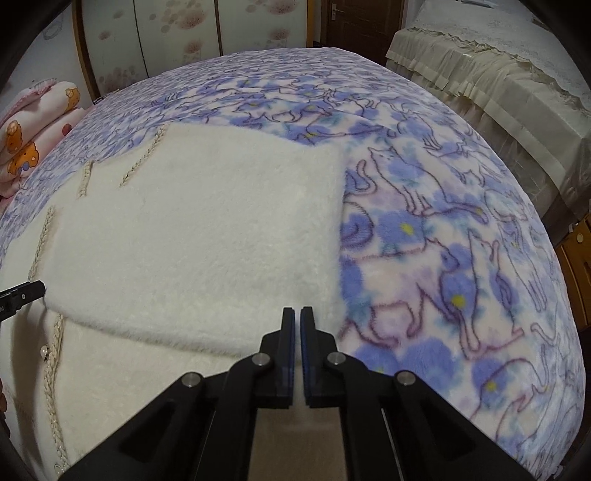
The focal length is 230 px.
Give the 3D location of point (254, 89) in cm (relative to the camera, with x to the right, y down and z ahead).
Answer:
(-8.5, -34.0, 37.1)

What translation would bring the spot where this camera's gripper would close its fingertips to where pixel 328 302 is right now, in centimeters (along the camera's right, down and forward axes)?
(1.8, -0.8, 0.3)

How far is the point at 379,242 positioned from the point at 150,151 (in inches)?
12.25

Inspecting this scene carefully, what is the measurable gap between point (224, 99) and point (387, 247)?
1.313 ft

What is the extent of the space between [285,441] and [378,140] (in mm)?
303

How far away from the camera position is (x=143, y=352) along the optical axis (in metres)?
0.119

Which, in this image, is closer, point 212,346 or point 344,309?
point 212,346

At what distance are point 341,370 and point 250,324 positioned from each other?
0.074 m

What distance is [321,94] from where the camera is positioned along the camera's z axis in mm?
349

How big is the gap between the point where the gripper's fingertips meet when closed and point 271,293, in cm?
2.3

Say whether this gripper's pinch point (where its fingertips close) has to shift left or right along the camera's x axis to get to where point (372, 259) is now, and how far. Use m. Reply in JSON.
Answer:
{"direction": "right", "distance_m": 0.057}

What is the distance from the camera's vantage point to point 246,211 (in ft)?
0.579

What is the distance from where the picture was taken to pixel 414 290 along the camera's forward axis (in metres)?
0.150

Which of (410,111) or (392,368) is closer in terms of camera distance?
(392,368)

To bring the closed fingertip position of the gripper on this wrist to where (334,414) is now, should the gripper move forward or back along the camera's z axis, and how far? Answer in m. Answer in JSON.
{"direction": "back", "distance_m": 0.022}

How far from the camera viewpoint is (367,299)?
151 millimetres

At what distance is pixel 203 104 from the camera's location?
13.35 inches

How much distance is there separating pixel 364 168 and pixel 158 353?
243mm

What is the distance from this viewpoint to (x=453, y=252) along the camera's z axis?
0.531 feet

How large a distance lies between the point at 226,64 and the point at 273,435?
1081mm

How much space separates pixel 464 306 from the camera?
0.139 m

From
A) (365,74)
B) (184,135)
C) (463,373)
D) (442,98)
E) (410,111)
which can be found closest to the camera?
(463,373)

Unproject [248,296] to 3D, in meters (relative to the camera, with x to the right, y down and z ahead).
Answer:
(-0.030, 0.026, 0.139)

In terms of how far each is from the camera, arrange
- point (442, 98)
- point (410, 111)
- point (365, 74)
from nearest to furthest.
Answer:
point (410, 111)
point (365, 74)
point (442, 98)

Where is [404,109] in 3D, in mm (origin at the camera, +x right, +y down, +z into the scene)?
(195, -261, 311)

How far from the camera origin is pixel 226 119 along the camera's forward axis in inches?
10.94

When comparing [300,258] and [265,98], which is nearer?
[300,258]
